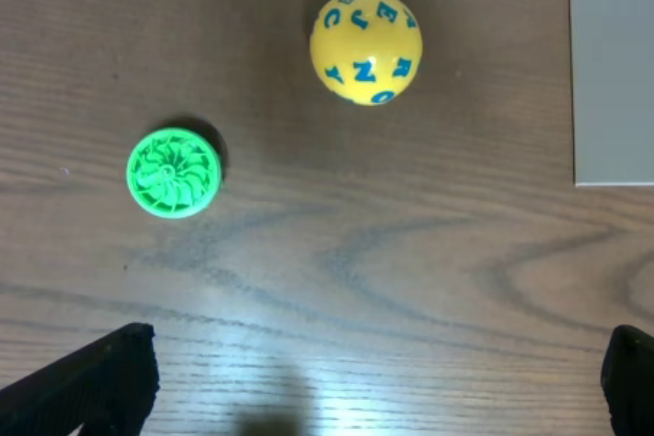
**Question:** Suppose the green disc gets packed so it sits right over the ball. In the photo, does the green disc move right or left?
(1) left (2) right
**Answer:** 2

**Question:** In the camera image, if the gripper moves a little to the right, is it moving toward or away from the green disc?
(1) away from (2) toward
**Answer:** 1

